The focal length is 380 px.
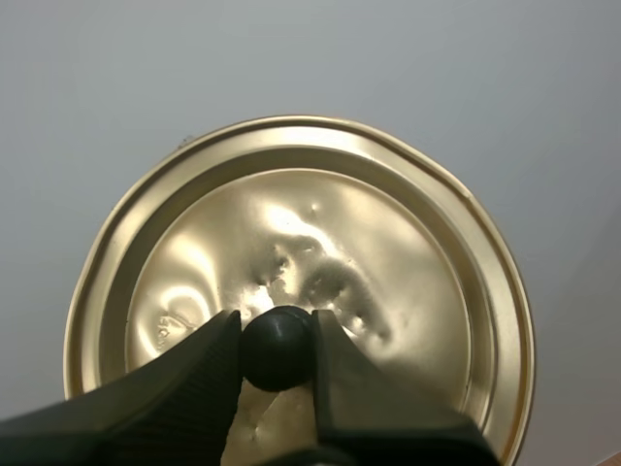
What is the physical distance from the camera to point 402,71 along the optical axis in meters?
0.36

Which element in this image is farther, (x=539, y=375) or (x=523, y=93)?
(x=539, y=375)

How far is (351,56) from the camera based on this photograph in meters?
0.36

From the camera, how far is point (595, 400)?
0.47 meters

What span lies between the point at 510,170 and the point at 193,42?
324 millimetres

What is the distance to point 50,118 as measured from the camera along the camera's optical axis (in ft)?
1.18

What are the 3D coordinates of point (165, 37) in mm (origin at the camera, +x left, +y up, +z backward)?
(146, 187, -358)

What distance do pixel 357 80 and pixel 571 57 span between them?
0.673ft

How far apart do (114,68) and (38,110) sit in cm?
8.3

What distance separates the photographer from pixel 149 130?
369 mm

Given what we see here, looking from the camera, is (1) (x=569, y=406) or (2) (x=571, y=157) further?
(1) (x=569, y=406)

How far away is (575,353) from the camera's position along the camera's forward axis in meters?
0.43

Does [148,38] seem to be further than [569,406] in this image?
No

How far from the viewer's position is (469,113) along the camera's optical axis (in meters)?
0.36

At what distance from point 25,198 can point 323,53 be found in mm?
327

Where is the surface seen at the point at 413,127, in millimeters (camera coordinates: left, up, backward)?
(-94, 102, -368)

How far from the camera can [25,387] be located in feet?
1.38
